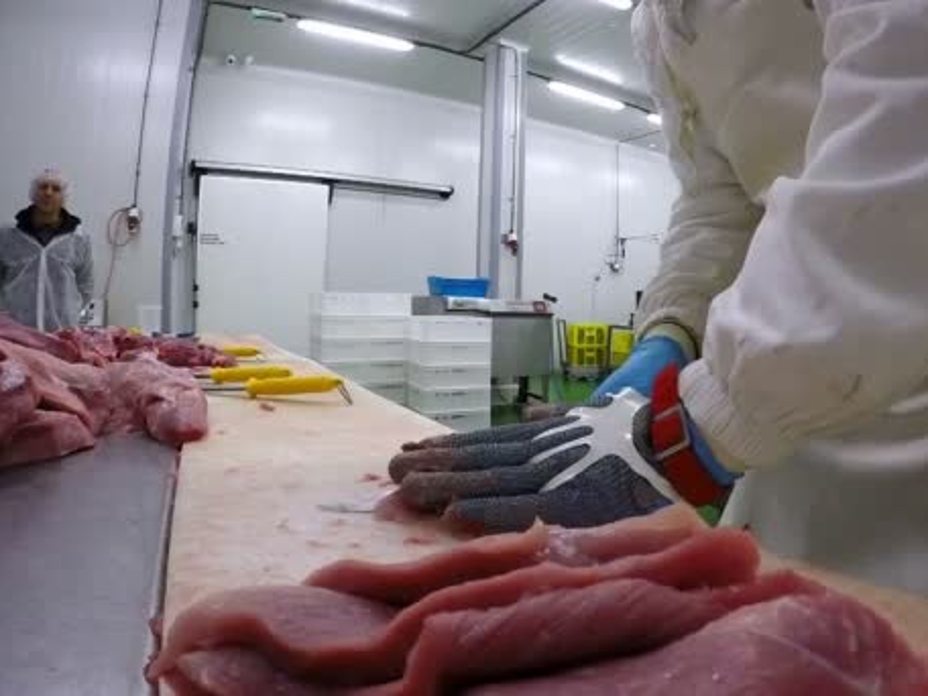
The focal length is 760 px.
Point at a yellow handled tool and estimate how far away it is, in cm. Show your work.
Location: (292, 387)
Endpoints: (206, 387), (344, 385)
Apparent size = √((344 − 206)² + (387 − 385)²) = 138 px
Actual size ≈ 19.2 cm
Depth = focal length × actual size / apparent size = 760 × 19.2 / 138 = 105.7 cm
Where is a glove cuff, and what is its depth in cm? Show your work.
Location: (680, 444)
Endpoints: (656, 377), (701, 505)
Apparent size = √((701 − 656)² + (505 − 377)²) = 136 px
Actual size ≈ 9.3 cm
Depth = focal length × actual size / apparent size = 760 × 9.3 / 136 = 52.0 cm
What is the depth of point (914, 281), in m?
0.424
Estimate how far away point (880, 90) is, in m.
0.435
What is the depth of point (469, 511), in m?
0.531
